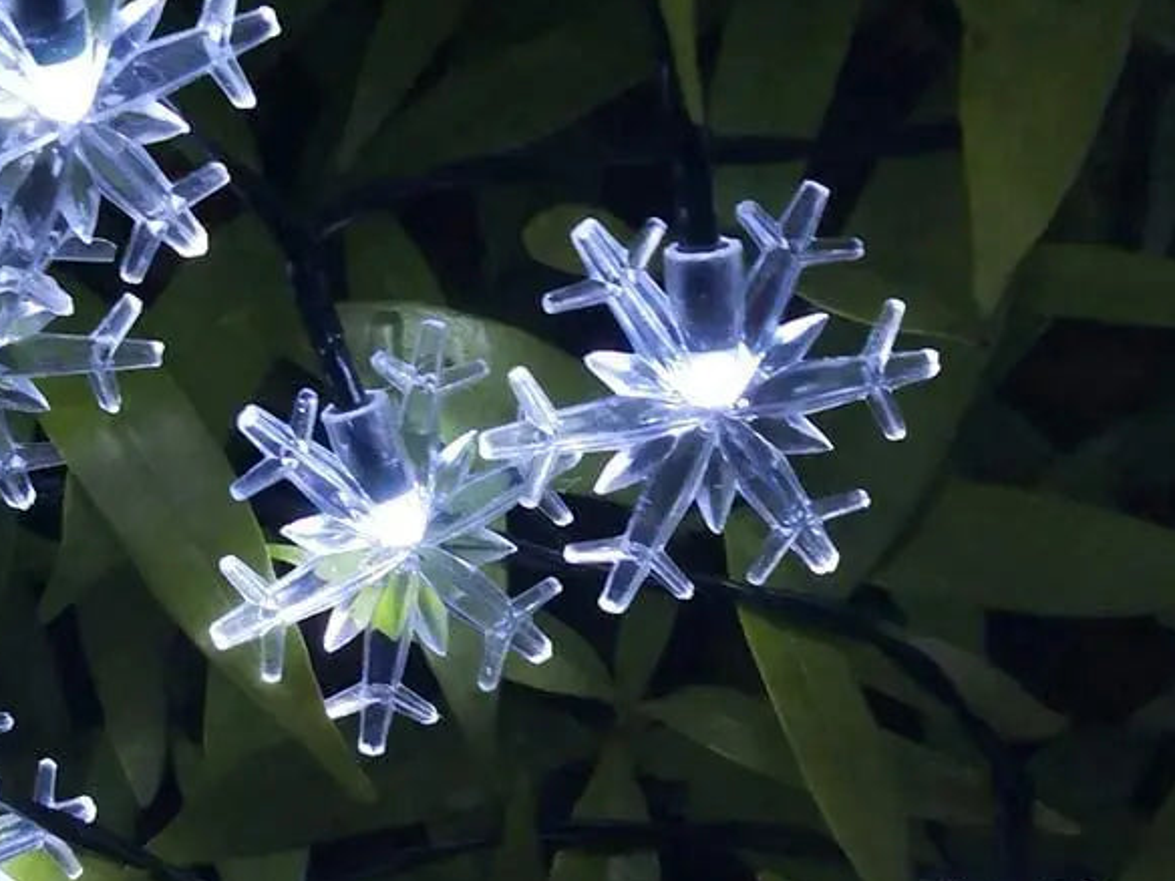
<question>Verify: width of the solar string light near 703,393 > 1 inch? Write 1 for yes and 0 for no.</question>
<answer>1</answer>
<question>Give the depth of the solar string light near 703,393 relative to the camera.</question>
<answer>About 11.3 inches</answer>
